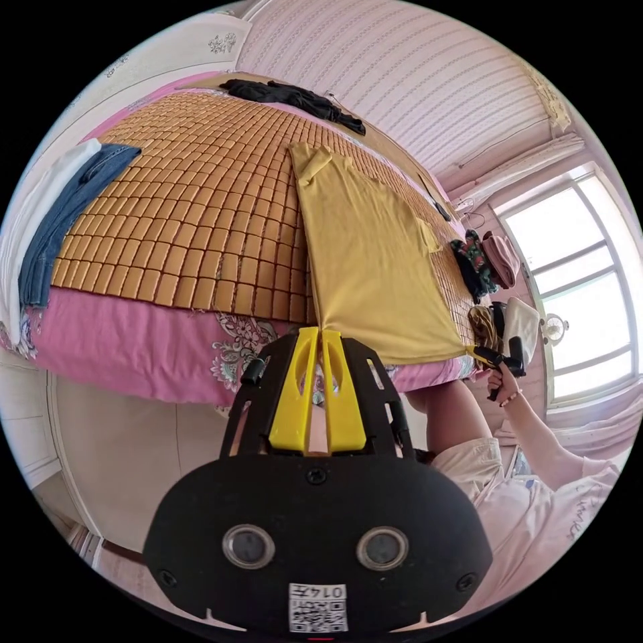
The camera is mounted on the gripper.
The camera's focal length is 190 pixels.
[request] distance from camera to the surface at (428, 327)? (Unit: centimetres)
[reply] 38.6 centimetres
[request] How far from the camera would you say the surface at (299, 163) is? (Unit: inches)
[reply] 12.1 inches
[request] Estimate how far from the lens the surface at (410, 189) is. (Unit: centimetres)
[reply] 70.8 centimetres
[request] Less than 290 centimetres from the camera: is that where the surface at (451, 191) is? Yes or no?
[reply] yes
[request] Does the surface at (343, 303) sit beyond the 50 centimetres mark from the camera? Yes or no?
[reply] no
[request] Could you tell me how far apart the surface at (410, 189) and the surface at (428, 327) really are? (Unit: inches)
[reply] 30.3 inches
